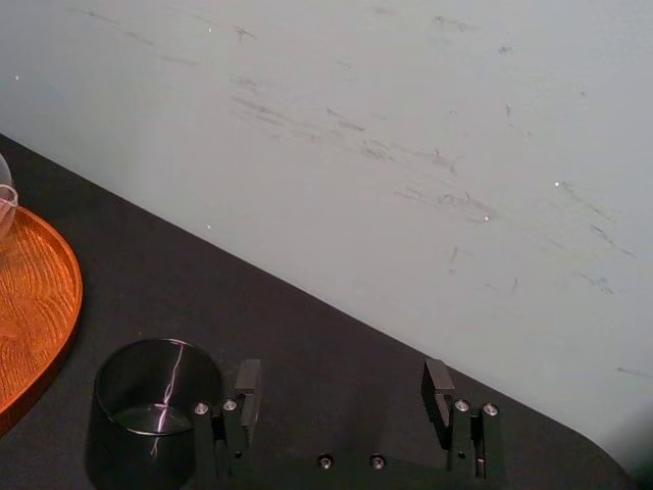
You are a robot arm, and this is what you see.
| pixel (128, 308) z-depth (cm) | 33 |
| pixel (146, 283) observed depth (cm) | 36 |
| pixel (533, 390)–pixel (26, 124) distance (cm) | 66 |
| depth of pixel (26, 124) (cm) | 48 |
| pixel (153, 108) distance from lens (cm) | 42 |
